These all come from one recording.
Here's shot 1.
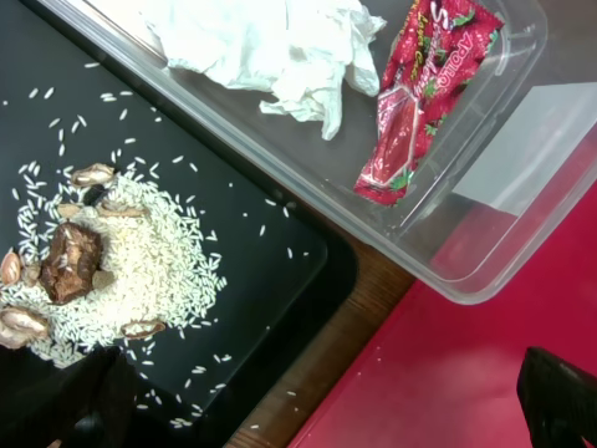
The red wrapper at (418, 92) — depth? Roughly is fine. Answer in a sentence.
The red wrapper at (418, 92) sits 23 cm from the camera.

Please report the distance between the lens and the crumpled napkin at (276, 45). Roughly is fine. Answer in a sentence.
The crumpled napkin at (276, 45) lies at roughly 20 cm from the camera.

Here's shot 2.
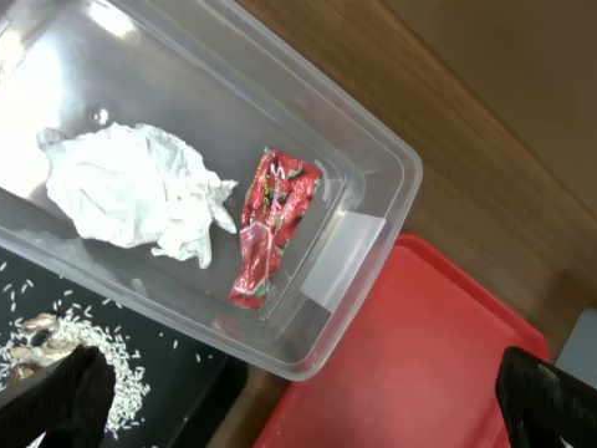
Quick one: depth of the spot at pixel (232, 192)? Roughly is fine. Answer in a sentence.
Along the camera's viewing axis, the spot at pixel (232, 192) is 35 cm out.

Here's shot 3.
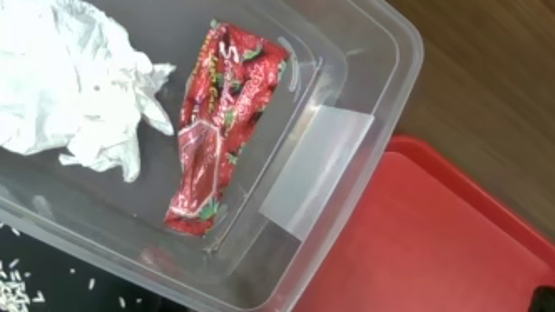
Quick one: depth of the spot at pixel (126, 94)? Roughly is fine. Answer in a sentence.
The spot at pixel (126, 94) is at a depth of 30 cm.

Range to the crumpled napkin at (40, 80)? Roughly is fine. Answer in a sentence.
Looking through the camera, the crumpled napkin at (40, 80) is about 29 cm away.

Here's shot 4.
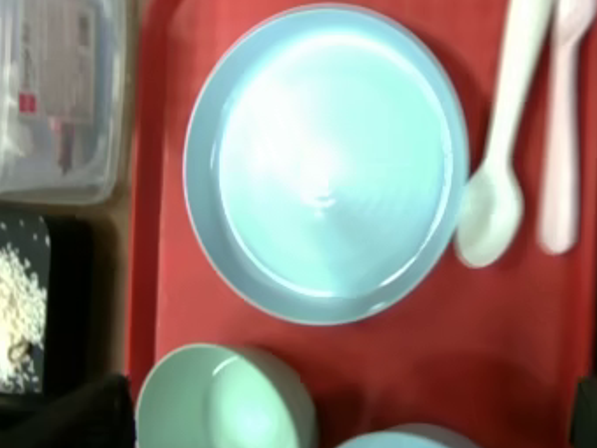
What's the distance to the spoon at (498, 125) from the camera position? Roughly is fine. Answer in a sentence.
In camera coordinates, the spoon at (498, 125) has a depth of 28 cm.

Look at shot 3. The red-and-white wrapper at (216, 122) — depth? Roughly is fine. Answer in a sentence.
The estimated depth of the red-and-white wrapper at (216, 122) from the camera is 34 cm.

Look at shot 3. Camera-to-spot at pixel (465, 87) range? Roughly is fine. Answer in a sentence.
The spot at pixel (465, 87) has a depth from the camera of 44 cm.

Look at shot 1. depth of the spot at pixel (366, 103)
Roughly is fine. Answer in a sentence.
The spot at pixel (366, 103) is at a depth of 25 cm.

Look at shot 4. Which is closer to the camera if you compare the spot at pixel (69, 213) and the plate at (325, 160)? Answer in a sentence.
Weighing the spot at pixel (69, 213) against the plate at (325, 160) for camera distance, the nearer is the plate at (325, 160).

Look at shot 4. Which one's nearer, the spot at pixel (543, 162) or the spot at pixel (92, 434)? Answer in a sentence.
Depth-wise, of the spot at pixel (543, 162) and the spot at pixel (92, 434), the nearer is the spot at pixel (92, 434).

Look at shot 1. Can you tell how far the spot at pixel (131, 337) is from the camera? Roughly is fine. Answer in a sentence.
The distance between the lens and the spot at pixel (131, 337) is 26 cm.

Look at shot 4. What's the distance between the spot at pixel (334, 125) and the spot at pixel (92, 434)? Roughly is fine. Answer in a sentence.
In the real scene, the spot at pixel (334, 125) and the spot at pixel (92, 434) are separated by 28 cm, point to point.

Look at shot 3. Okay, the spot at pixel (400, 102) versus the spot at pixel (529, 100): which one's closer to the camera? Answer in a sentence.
Of the spot at pixel (400, 102) and the spot at pixel (529, 100), the lower depth value goes to the spot at pixel (400, 102).

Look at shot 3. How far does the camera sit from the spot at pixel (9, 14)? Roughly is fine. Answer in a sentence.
The spot at pixel (9, 14) is at a depth of 29 cm.

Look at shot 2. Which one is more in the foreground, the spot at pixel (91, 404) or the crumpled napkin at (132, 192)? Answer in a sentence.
Looking at the spot at pixel (91, 404) and the crumpled napkin at (132, 192), the camera sits closer to the spot at pixel (91, 404).

